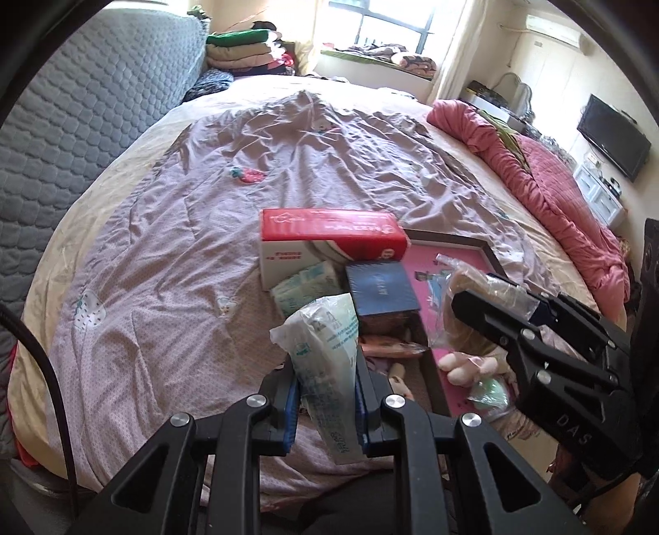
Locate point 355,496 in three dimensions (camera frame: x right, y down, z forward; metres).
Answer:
(0.028, 0.208, 0.187)

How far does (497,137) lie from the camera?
0.784 meters

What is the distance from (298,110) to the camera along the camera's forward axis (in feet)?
1.864

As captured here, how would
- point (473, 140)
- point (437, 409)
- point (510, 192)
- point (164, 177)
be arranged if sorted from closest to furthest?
1. point (437, 409)
2. point (164, 177)
3. point (510, 192)
4. point (473, 140)

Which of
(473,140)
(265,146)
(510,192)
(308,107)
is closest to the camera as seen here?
(265,146)

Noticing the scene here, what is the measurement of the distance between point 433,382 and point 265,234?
0.825ft

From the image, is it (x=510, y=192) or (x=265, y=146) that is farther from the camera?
(x=510, y=192)

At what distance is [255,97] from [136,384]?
1.094 meters

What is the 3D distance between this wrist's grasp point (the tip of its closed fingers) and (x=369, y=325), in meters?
0.146

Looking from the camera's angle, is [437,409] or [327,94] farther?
[327,94]

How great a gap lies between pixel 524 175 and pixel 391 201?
739 mm

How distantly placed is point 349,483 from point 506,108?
369.7cm

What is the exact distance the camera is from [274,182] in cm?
45.8

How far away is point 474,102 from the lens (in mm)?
2019

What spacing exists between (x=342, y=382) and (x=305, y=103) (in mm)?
748

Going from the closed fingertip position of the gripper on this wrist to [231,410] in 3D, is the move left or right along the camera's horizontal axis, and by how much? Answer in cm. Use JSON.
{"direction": "left", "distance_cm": 3.1}

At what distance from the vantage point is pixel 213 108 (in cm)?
68.5

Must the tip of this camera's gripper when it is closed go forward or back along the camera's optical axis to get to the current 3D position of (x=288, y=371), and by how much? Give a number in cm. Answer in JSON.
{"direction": "back", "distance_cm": 3.5}

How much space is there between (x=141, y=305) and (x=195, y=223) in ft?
0.524

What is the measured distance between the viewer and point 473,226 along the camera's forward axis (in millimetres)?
493

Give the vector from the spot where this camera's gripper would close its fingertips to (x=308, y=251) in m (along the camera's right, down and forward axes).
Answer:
(-0.020, -0.075, 0.145)

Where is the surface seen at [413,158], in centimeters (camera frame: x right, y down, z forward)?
(25.6, -38.2, 64.8)

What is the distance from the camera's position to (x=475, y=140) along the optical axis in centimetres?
83.5

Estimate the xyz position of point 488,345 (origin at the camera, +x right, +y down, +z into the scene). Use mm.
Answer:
(95, 34, 124)

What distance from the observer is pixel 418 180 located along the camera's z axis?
1.884 ft

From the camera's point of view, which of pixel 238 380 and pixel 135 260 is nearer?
pixel 238 380

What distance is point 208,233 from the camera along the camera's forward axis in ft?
1.116
